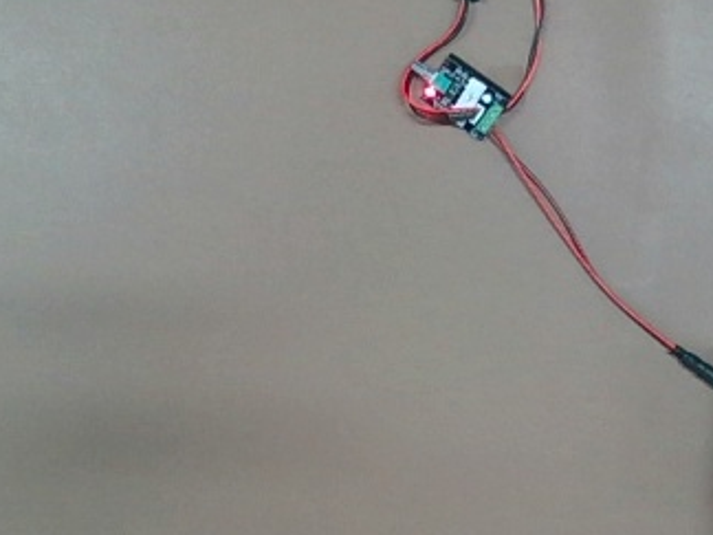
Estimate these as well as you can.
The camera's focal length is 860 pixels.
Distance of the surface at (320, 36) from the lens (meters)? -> ~0.562 m
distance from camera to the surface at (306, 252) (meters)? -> ~0.576 m
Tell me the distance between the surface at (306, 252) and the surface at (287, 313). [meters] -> ~0.044 m
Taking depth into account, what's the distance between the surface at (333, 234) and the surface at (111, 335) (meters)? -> ~0.168 m
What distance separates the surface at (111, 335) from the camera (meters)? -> ~0.594 m
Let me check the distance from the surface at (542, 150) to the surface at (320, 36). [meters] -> ~0.162 m
